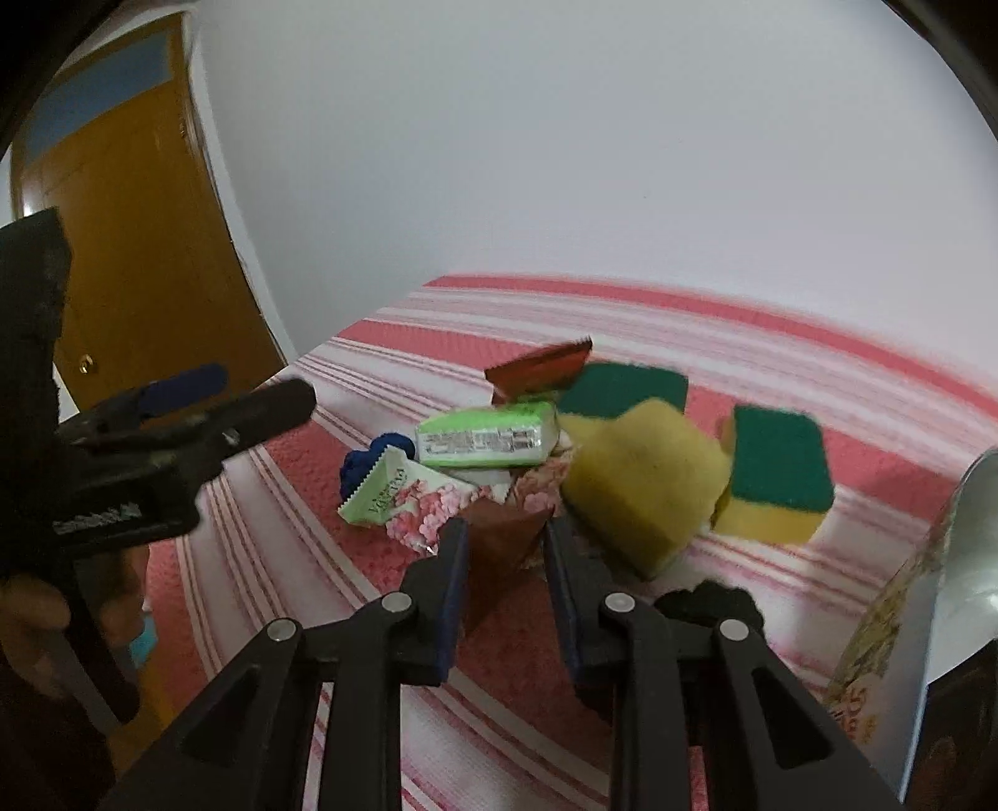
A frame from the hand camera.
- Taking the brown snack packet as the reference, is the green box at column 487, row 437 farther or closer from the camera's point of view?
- Farther.
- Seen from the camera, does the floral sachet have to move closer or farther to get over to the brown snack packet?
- Closer.
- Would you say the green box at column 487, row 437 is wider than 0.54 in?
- Yes.
